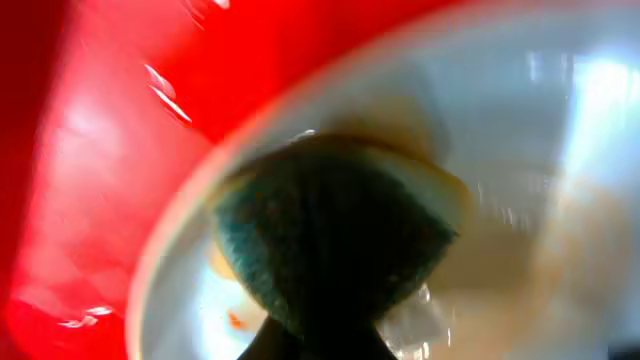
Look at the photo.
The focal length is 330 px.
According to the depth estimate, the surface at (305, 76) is 2.7 inches from the camera.
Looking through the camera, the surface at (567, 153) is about 3.1 inches away.
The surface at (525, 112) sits 3.0 inches from the camera.
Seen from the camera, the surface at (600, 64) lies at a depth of 2.7 inches.
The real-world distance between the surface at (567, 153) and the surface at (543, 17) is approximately 1.3 inches.
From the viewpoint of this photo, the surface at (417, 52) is 2.6 inches away.
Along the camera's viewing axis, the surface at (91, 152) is 2.9 inches out.
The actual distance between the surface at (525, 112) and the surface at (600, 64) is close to 0.7 inches.
